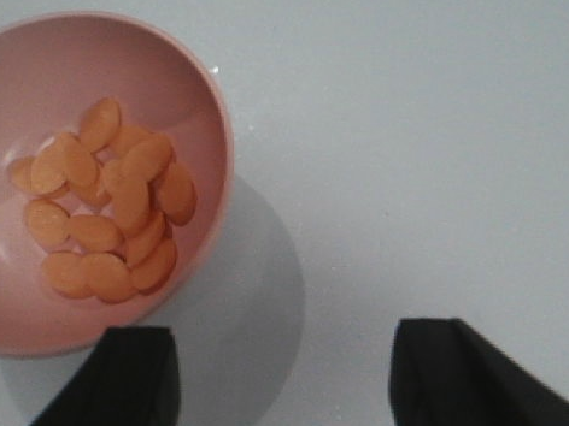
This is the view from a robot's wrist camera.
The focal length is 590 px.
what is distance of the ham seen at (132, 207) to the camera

26.8 cm

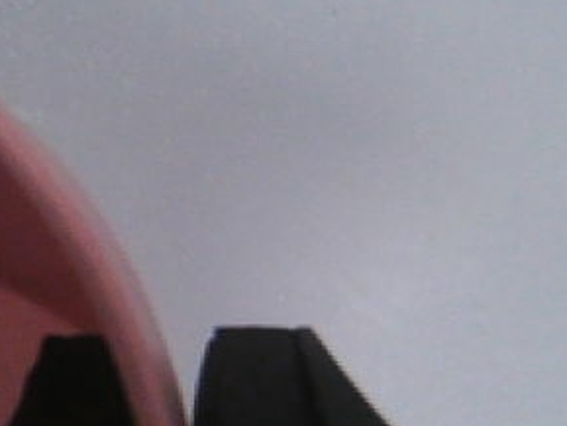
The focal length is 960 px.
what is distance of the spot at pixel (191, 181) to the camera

22.2 cm

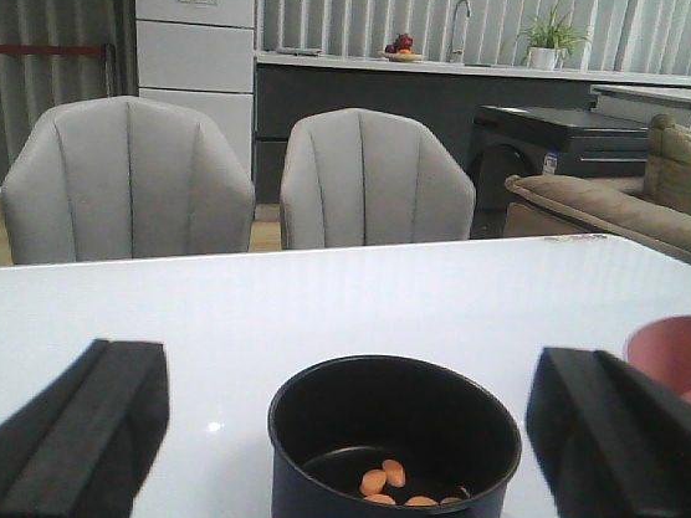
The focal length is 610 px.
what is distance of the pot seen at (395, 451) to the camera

53.4 cm

